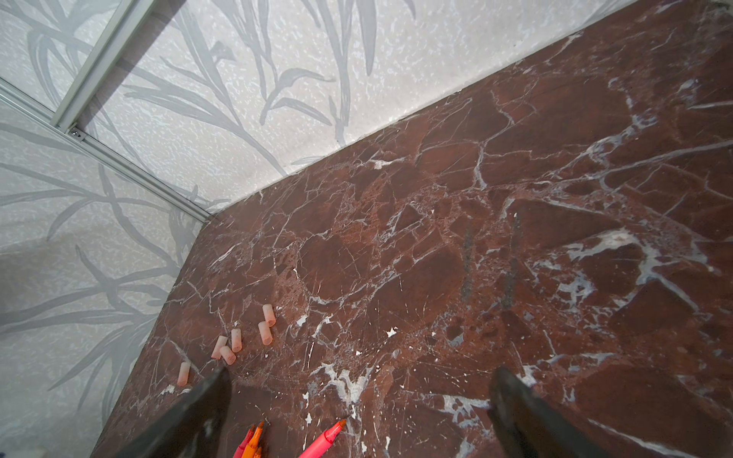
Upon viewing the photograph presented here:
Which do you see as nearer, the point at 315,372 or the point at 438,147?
the point at 315,372

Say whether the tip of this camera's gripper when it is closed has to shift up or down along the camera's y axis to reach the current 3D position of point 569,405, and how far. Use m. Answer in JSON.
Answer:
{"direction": "down", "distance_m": 0.078}

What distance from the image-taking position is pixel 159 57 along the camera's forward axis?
0.520 meters

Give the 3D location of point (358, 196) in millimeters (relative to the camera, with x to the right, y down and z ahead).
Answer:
(3, -60, 480)

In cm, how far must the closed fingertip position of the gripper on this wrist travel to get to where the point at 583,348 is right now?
23.0

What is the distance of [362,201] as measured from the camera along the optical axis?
0.468 meters

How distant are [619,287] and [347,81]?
51.0cm

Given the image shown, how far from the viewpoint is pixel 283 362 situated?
0.383 metres

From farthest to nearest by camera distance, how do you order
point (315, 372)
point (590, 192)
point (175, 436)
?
point (315, 372) > point (590, 192) > point (175, 436)

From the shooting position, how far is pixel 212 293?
0.600 metres

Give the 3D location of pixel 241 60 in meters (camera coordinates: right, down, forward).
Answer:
(-0.229, -0.318, 0.513)

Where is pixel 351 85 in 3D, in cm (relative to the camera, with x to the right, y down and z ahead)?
(-1.1, -27.9, 52.8)

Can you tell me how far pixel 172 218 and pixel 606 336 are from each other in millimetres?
1033

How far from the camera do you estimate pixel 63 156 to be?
0.660 meters

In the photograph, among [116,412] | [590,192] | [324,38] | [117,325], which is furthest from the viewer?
[117,325]

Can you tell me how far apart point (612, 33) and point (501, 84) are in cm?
13.5

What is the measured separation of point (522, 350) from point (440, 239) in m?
0.145

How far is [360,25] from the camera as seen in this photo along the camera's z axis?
44.9cm

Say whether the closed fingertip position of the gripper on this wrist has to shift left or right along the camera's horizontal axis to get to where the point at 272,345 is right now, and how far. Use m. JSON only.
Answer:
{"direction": "left", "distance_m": 0.134}

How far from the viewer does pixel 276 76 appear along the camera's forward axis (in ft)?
1.742

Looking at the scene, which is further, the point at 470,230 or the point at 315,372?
the point at 315,372

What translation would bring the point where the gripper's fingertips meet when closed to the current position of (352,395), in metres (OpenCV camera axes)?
(-0.004, 0.130, 0.208)

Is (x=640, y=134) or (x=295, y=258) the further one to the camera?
(x=295, y=258)

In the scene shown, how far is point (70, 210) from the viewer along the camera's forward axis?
650mm

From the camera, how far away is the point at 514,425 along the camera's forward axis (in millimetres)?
80

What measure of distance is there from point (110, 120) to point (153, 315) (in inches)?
19.70

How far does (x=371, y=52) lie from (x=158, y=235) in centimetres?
78.8
